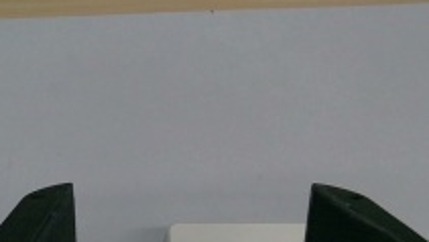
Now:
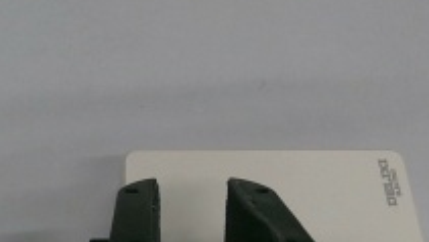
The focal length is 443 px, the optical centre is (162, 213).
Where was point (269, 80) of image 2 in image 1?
[264, 174]
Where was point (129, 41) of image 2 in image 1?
[165, 148]
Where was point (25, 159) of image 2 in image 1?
[96, 229]
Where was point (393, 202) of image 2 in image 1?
out of view
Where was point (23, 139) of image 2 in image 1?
[94, 215]
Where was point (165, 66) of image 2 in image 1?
[191, 164]
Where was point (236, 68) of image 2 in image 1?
[241, 165]
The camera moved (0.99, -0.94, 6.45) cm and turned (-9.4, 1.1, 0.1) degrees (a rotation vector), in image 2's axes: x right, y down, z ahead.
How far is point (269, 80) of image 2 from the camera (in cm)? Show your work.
In image 1: (264, 174)
Lens distortion: small
With the camera's turn undone = (264, 174) rotated by (9.4, -1.1, -0.1) degrees = (258, 99)
Shift in y = 99 - 80 = 19 px
Pixels from centre = 99 - 213 = -114 px
Depth = (focal length · move down - pixels from centre · move ahead) / shift = (443 · (-0.94) - (-114) · 6.45) / 19 = (-416.42 - (-735.3)) / 19 = 318.88 / 19 = 16.8 cm
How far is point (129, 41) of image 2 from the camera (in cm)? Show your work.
In image 1: (165, 148)
Lens distortion: small
With the camera's turn undone = (165, 148) rotated by (9.4, -1.1, -0.1) degrees = (156, 71)
Shift in y = 71 - 41 = 30 px
Pixels from centre = 71 - 213 = -142 px
Depth = (focal length · move down - pixels from centre · move ahead) / shift = (443 · (-0.94) - (-142) · 6.45) / 30 = (-416.42 - (-915.9)) / 30 = 499.48 / 30 = 16.6 cm
